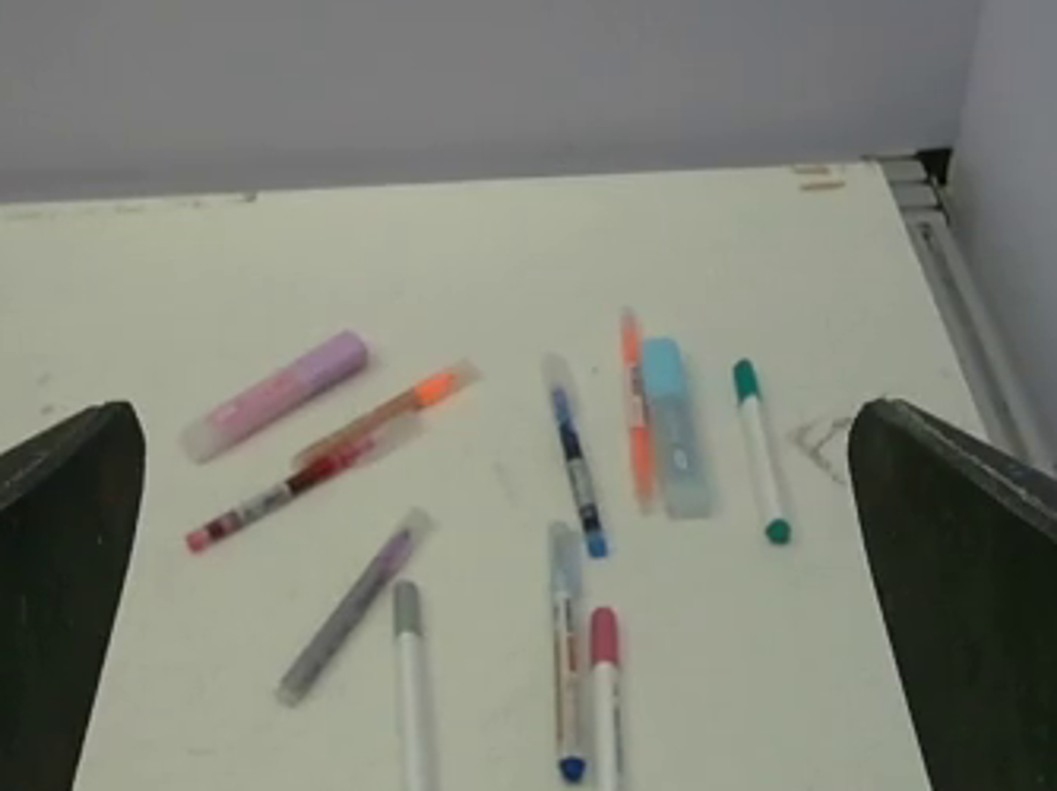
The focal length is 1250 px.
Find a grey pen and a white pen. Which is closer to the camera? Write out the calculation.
Grey pen: pixel (390, 558), depth ≈ 62.9 cm
White pen: pixel (419, 757), depth ≈ 54.5 cm
Comparison: 54.5 < 62.9
Closer: white pen
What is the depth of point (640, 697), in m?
0.562
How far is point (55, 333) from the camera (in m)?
0.784
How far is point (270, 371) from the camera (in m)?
0.745
